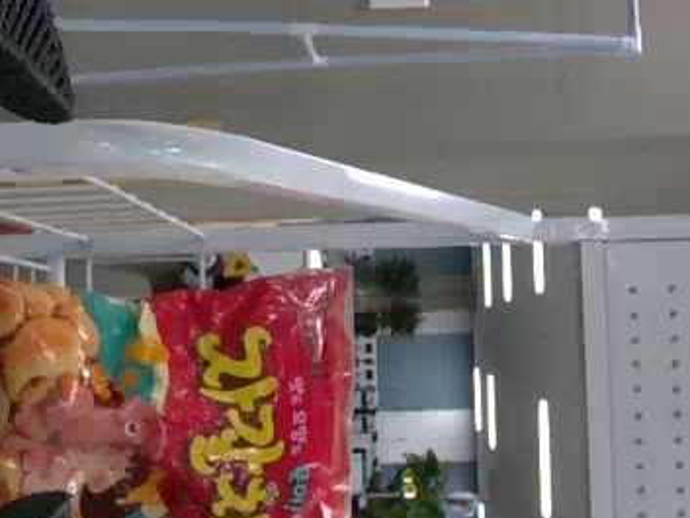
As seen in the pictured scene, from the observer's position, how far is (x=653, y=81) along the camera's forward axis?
150.5 centimetres

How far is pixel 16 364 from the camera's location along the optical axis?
0.40m

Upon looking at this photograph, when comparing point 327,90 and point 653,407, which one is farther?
point 327,90

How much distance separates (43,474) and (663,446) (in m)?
0.37

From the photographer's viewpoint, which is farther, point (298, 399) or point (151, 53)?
point (151, 53)

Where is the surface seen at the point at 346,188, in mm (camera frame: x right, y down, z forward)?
(1, -29, 322)

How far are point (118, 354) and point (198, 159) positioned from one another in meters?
0.20

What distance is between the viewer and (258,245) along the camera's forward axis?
50.2 cm

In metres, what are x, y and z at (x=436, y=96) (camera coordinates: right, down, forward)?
(0.183, -0.319, 1.533)

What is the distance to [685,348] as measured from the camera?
1.570ft

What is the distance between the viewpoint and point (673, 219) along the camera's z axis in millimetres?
489

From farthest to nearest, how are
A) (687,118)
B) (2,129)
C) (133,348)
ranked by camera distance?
(687,118) → (133,348) → (2,129)

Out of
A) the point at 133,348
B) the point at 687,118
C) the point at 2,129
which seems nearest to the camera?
the point at 2,129

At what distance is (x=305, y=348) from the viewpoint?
17.94 inches

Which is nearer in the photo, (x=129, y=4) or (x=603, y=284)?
(x=603, y=284)

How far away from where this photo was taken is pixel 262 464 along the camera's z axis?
418 millimetres

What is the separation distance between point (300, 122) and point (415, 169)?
0.854 feet

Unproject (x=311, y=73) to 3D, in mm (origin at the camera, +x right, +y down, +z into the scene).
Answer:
(-64, -368, 1557)

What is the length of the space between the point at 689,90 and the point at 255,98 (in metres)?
0.86

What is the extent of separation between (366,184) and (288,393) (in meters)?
0.16

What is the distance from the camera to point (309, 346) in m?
0.46

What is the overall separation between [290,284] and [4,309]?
0.530 feet

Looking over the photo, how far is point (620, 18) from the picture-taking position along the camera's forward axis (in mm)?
1525
